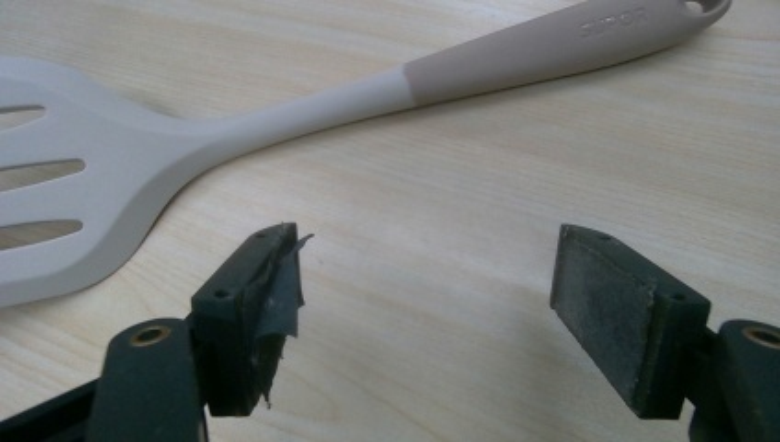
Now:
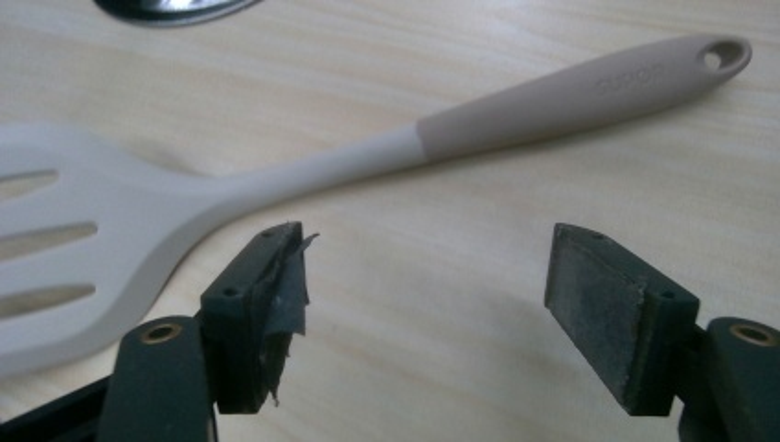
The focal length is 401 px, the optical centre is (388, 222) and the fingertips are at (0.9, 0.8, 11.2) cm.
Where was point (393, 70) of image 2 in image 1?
[377, 21]
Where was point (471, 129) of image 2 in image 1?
[458, 70]
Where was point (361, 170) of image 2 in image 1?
[349, 114]
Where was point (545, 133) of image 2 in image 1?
[529, 73]
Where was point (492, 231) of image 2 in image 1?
[480, 170]
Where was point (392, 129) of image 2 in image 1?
[379, 74]
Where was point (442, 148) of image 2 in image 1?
[429, 91]
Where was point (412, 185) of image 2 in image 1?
[401, 129]
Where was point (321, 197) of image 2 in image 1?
[308, 142]
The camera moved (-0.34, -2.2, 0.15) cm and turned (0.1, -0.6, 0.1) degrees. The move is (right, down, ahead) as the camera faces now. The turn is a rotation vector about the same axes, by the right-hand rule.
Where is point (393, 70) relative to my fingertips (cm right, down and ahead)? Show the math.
In image 1: (377, 21)
Lens distortion: small
With the camera's turn undone = (377, 21) rotated by (-0.1, 0.6, -0.1) degrees = (381, 22)
Disparity in y = 22 − 70 = -48 px
Pixels from centre = 22 − 222 = -200 px
Depth = (focal length × move down − pixels from centre × move ahead) ÷ disparity = (401 × (-2.2) − (-200) × 0.15) ÷ (-48) = (-882.2 − (-30)) ÷ (-48) = -852.2 ÷ (-48) = 17.8 cm
Right of the camera = (x − centre x) × depth ÷ focal length = (393 − 388) × 17.8 ÷ 401 = 0.2 cm
Down from the camera = (y − centre y) × depth ÷ focal length = (70 − 222) × 17.8 ÷ 401 = -6.7 cm
From the fingertips = (right, down, depth) − fingertips = (0.2, -6.7, 17.8) − (0.9, 0.8, 11.2) = (-0.7, -7.5, 6.6) cm
Between the fingers? no
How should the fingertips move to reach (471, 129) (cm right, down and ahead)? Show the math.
In image 1: (458, 70)
Lens distortion: small
With the camera's turn undone = (458, 70) rotated by (-0.1, 0.6, -0.1) degrees = (462, 70)
Disparity in y = 70 − 129 = -59 px
Pixels from centre = 70 − 222 = -152 px
Depth = (focal length × move down − pixels from centre × move ahead) ÷ disparity = (401 × (-2.2) − (-152) × 0.15) ÷ (-59) = (-882.2 − (-22.8)) ÷ (-59) = -859.4 ÷ (-59) = 14.6 cm
Right of the camera = (x − centre x) × depth ÷ focal length = (471 − 388) × 14.6 ÷ 401 = 3.0 cm
Down from the camera = (y − centre y) × depth ÷ focal length = (129 − 222) × 14.6 ÷ 401 = -3.4 cm
From the fingertips = (right, down, depth) − fingertips = (3.0, -3.4, 14.6) − (0.9, 0.8, 11.2) = (2.1, -4.2, 3.4) cm
Between the fingers? no
